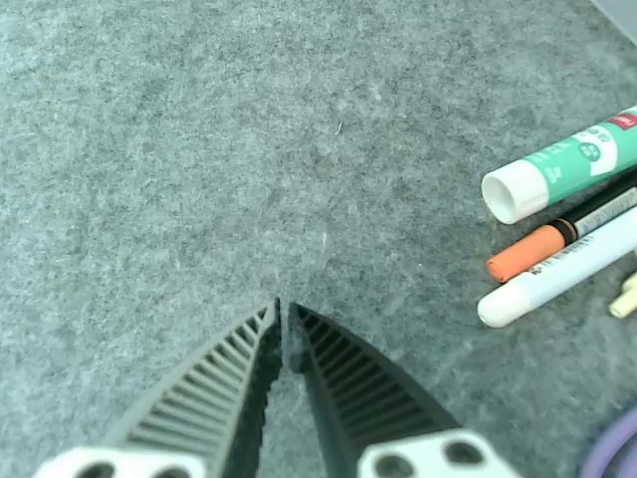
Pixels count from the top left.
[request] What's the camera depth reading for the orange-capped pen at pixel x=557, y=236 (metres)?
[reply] 0.154m
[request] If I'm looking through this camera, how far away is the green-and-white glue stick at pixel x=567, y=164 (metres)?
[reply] 0.153m
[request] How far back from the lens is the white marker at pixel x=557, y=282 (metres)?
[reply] 0.148m
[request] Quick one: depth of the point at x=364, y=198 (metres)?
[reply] 0.167m
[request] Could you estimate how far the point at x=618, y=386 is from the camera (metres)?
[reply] 0.148m
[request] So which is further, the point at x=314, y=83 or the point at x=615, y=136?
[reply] the point at x=314, y=83
